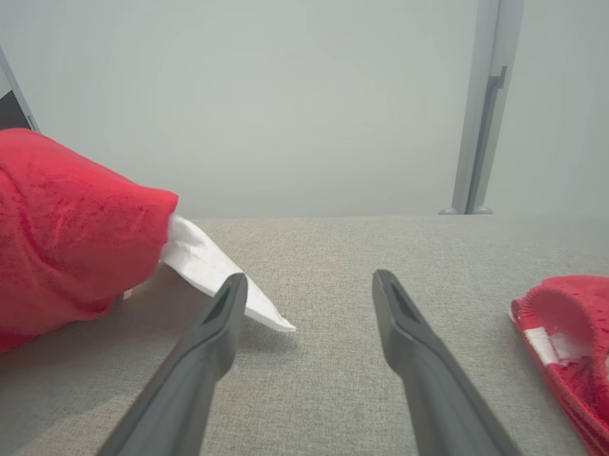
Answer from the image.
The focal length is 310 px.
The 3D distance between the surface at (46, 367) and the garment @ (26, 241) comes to 12.1 centimetres.
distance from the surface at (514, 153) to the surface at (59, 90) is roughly 92.0 centimetres
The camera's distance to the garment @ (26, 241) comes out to 15.7 centimetres.
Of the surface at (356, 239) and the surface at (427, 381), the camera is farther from the surface at (356, 239).
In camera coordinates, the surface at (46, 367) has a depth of 21.7 centimetres.
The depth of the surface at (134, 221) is 16.9 centimetres.
